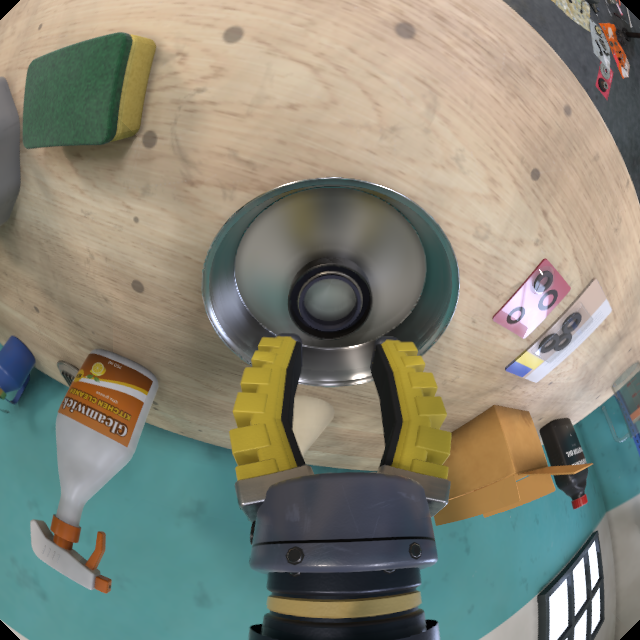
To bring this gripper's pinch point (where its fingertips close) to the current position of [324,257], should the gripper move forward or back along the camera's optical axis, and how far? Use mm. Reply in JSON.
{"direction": "forward", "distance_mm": 34}

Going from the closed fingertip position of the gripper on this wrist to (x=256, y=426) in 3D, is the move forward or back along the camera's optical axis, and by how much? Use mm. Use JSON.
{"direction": "back", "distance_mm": 41}

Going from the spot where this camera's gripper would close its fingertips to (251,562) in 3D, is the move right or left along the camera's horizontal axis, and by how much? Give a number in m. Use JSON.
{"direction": "left", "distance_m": 0.025}

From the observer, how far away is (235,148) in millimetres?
121

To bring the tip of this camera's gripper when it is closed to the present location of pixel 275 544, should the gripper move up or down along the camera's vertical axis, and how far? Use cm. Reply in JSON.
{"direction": "down", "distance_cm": 2.4}

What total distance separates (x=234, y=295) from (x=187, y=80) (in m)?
0.142

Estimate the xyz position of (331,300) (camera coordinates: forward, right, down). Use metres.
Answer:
(0.180, 0.008, -0.013)

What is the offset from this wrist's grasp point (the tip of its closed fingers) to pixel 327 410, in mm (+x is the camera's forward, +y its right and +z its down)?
(175, 0, 81)

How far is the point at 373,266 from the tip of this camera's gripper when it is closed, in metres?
0.075

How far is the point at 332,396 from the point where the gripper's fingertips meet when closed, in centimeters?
17.9

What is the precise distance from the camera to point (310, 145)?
0.399 feet

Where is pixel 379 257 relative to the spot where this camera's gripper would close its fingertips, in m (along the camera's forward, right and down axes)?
(0.036, 0.028, -0.062)

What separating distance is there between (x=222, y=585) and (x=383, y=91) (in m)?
0.603

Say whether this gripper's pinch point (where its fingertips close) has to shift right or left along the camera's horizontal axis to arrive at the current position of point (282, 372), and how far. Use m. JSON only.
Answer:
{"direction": "left", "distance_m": 0.023}

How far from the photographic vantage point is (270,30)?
7.4 cm

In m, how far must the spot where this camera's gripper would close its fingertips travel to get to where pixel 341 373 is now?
0.083

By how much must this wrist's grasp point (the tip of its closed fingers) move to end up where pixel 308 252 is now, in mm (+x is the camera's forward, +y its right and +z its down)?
(35, -15, -65)

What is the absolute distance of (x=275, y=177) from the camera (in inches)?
5.28

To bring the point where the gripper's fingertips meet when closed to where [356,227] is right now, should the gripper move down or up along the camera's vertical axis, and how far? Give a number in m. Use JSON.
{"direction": "up", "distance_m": 0.077}

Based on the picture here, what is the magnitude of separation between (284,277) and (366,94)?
12.1cm
